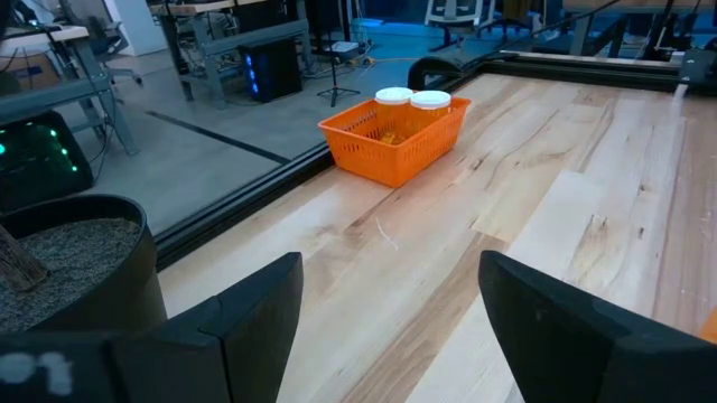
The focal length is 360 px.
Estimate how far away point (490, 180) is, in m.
0.384
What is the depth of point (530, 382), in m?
0.079
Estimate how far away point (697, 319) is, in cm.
22.9
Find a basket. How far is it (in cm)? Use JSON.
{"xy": [389, 163], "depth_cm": 36.8}
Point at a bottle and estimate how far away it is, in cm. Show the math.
Location: (392, 99)
Edge pixels: (376, 115), (407, 115)
Apparent size = 407 − 376 = 31 px
Physical size ≈ 3.9 cm
Depth = focal length × physical size / apparent size = 360 × 3.9 / 31 = 45.3 cm
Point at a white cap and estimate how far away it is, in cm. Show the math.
Location: (427, 100)
Edge pixels: (410, 100), (450, 100)
Apparent size = 450 − 410 = 40 px
Physical size ≈ 4.5 cm
Depth = focal length × physical size / apparent size = 360 × 4.5 / 40 = 40.5 cm
